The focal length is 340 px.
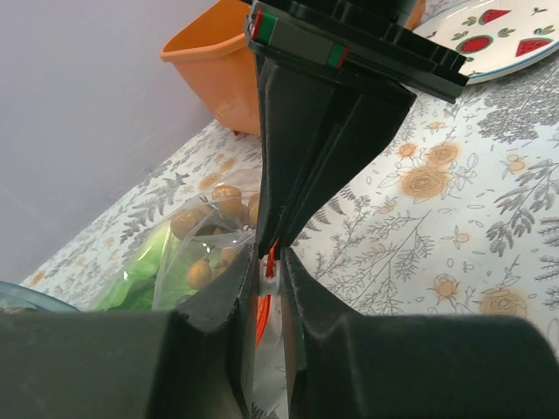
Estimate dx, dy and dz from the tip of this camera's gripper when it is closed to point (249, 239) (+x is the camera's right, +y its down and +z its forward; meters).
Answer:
(-0.016, 0.002, 0.112)

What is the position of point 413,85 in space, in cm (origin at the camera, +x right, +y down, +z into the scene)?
(4.9, -4.4, 11.9)

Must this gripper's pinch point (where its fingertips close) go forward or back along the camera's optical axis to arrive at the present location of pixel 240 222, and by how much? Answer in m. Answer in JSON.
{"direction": "forward", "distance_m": 0.121}

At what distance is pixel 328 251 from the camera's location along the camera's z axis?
1.100 ft

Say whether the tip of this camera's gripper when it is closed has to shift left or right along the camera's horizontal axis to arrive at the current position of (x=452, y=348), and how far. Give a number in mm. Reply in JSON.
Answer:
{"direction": "right", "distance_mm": 18}

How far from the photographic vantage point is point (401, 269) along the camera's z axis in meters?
0.29

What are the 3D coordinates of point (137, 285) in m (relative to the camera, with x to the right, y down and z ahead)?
(-0.099, 0.053, 0.250)

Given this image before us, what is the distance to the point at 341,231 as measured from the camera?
0.34 m

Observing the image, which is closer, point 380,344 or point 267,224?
point 380,344

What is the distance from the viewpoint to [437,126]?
38.1cm

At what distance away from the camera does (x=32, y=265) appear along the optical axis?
0.63 metres

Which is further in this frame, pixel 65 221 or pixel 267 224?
pixel 65 221

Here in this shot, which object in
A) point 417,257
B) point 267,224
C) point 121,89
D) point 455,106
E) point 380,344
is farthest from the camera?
point 121,89

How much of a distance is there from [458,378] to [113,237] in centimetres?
59.6

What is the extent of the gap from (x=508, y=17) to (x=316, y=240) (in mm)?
396

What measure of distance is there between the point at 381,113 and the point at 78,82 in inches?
23.56

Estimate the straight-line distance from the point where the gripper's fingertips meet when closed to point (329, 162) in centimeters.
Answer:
4.8

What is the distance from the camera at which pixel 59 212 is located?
2.040 ft

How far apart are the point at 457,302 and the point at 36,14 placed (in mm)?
654

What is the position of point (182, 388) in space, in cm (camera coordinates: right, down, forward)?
(-1.1, 2.1, 4.0)

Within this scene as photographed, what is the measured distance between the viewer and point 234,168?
52.5 centimetres

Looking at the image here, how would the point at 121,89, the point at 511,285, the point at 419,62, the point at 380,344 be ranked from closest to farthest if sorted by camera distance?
the point at 380,344
the point at 419,62
the point at 511,285
the point at 121,89

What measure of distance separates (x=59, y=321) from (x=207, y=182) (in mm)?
510

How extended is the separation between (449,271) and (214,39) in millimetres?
516

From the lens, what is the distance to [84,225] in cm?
65.3

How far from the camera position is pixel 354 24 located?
10.6 cm

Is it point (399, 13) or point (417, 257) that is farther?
point (417, 257)
